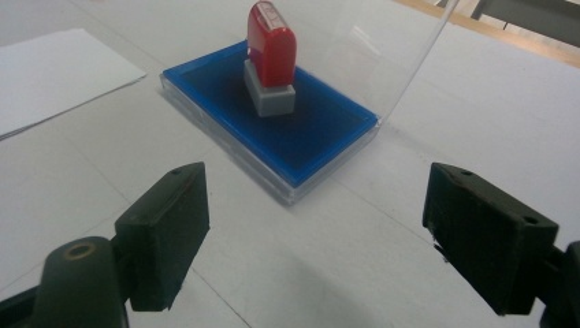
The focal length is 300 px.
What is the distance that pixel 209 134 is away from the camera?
19.8 cm

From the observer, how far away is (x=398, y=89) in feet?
0.83

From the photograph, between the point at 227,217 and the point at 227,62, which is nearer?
the point at 227,217

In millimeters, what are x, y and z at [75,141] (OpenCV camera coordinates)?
(-133, -14, 183)

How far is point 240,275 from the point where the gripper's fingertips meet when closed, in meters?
0.06

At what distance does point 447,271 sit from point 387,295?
38mm

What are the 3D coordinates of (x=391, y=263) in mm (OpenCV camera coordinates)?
(53, 52, 153)

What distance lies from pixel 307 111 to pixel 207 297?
0.13 meters

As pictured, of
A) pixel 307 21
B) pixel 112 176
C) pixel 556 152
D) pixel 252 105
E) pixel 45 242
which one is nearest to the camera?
pixel 45 242

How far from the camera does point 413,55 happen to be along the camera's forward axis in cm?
29.5

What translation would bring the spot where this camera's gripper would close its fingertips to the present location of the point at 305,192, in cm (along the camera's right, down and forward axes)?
(0.1, 1.0, 5.9)

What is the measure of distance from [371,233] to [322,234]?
1.09 inches

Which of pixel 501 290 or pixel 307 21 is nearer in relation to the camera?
pixel 501 290

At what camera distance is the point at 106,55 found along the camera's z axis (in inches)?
9.61

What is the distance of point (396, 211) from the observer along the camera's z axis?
0.17m

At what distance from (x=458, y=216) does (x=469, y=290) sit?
0.308 ft

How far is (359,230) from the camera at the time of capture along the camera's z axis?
163 mm

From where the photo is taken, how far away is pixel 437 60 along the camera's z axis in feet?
0.96

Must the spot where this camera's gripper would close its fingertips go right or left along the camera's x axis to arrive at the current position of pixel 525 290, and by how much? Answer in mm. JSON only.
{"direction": "right", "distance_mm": 45}

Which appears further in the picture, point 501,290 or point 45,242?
point 45,242

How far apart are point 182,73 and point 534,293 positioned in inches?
8.62

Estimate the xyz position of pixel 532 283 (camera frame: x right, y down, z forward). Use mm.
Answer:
(55, 27, 67)

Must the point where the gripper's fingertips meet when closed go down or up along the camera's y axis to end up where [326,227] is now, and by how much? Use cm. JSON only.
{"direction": "down", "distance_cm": 2.8}

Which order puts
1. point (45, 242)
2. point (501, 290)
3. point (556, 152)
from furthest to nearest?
1. point (556, 152)
2. point (45, 242)
3. point (501, 290)

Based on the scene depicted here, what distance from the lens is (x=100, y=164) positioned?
0.570 feet

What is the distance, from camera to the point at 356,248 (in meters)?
0.16

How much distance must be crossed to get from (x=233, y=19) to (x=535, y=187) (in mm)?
298
